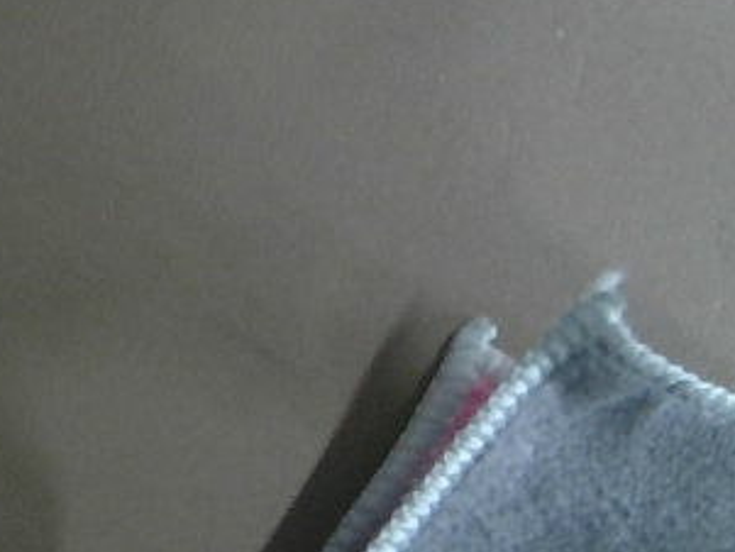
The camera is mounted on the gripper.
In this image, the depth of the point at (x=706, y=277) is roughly 21.5 centimeters.
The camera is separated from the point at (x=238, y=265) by 18.9 centimeters.
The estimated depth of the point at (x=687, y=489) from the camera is 21.3 centimeters.
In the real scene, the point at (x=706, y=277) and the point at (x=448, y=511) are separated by 6.5 centimeters, point to point.
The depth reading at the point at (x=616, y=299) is 21.0 centimeters.
